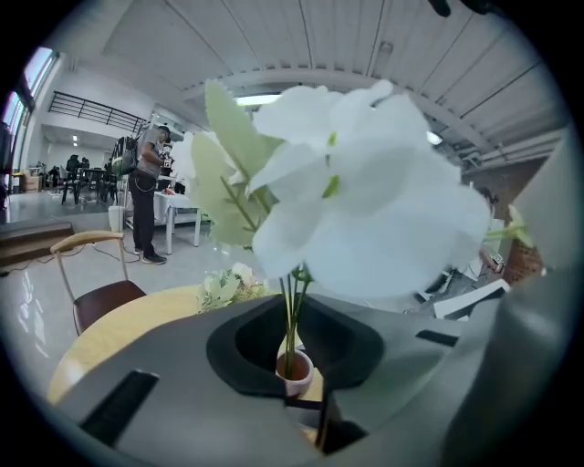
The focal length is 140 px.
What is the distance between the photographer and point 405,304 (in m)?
1.484

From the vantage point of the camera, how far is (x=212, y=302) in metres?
0.189

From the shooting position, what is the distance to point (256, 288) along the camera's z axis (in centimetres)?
25.2

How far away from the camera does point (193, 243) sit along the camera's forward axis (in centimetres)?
200.1

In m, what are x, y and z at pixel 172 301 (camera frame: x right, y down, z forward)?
(-0.252, 0.157, 0.222)

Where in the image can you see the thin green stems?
(290, 320)

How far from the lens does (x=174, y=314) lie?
0.196 meters

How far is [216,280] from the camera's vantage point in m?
0.222

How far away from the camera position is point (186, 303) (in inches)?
9.31

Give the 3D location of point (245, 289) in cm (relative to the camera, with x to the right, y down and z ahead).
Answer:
(-8.2, 11.3, 23.7)

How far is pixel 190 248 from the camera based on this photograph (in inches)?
72.08
